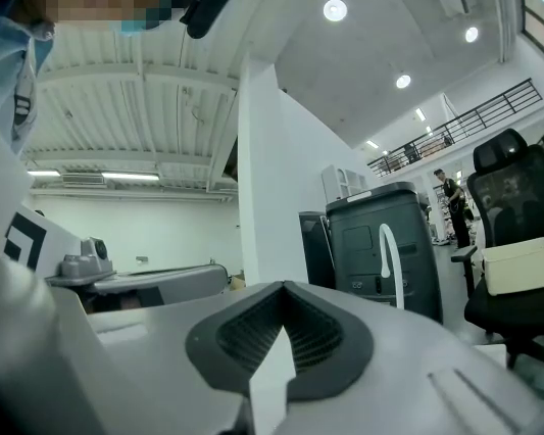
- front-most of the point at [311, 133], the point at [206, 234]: The point at [311, 133].
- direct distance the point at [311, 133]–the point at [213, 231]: 3.23 m.
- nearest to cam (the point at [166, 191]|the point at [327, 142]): The point at [327, 142].
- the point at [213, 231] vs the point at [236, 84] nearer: The point at [236, 84].
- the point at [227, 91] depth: 1.27 m.
